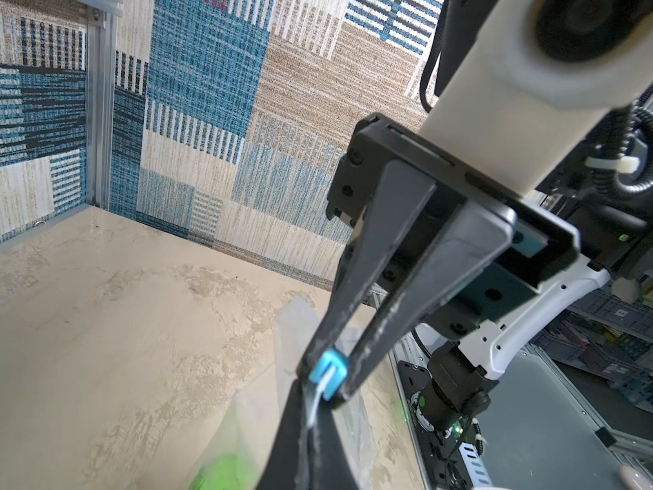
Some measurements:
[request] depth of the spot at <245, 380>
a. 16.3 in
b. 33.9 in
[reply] a.
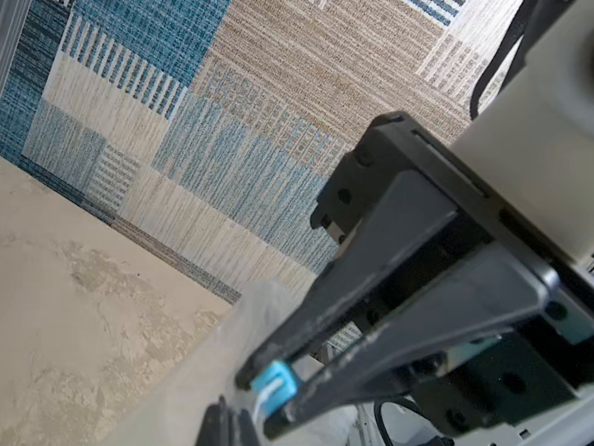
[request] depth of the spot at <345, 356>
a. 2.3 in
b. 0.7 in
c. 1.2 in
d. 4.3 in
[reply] d.
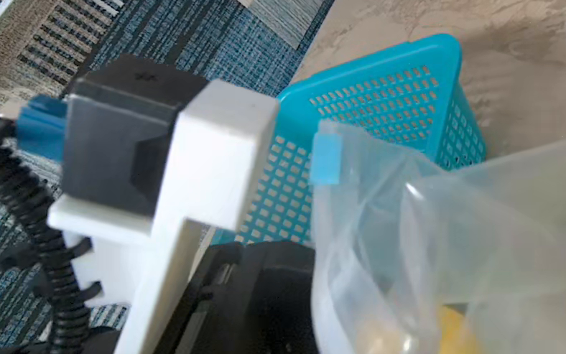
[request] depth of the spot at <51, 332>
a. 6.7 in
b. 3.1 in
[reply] a.
